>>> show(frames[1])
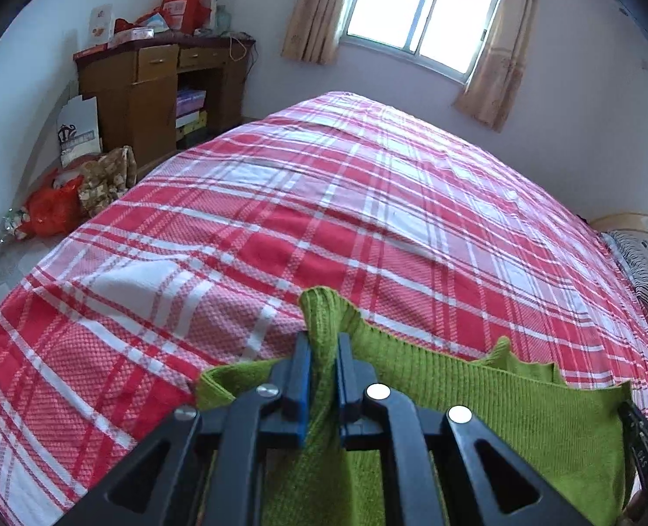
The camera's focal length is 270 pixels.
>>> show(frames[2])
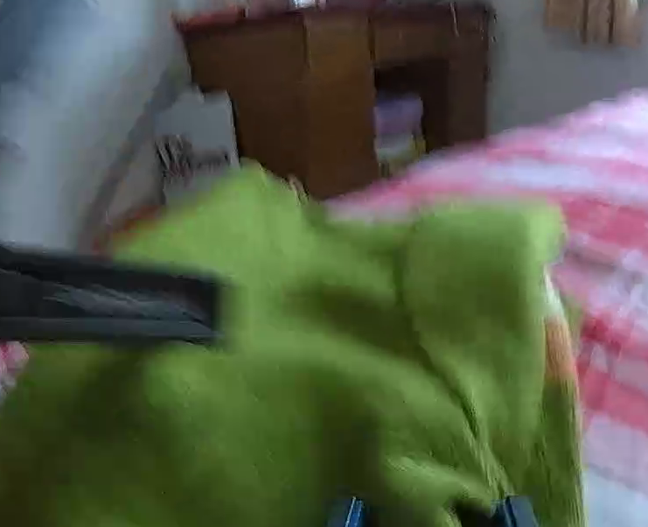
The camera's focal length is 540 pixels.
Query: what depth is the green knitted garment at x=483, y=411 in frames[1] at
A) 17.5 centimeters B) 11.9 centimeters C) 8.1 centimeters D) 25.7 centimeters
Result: B) 11.9 centimeters
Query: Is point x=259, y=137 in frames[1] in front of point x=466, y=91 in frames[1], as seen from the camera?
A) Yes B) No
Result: A) Yes
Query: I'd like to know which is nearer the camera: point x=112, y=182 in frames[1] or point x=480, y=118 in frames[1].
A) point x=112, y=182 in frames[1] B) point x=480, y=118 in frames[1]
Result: A) point x=112, y=182 in frames[1]
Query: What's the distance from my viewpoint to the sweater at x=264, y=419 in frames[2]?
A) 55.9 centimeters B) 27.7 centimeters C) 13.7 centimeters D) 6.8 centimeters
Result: C) 13.7 centimeters
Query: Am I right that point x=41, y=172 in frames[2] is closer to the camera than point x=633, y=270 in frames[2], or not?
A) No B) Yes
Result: A) No
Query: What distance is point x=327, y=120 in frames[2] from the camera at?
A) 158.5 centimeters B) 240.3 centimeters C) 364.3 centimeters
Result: A) 158.5 centimeters
